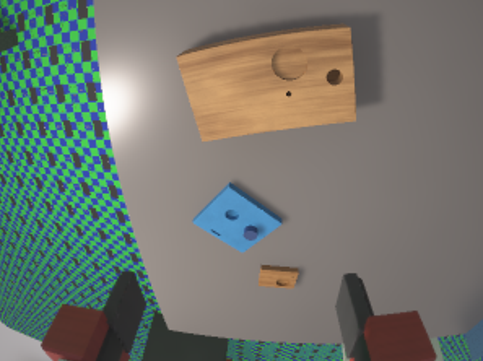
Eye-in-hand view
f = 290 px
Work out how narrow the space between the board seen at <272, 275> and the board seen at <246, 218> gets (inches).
2.3 inches
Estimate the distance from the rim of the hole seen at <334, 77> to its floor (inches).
0.8 inches
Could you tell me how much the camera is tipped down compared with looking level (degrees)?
53 degrees
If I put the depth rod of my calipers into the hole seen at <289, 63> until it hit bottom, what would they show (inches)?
0.2 inches
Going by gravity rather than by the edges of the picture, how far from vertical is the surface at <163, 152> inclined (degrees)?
90 degrees
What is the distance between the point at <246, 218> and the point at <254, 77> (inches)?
9.5 inches
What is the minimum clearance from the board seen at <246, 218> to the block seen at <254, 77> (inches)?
3.7 inches
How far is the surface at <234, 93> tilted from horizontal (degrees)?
0 degrees
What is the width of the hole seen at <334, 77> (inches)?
0.8 inches
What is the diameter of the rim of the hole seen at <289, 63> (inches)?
1.6 inches
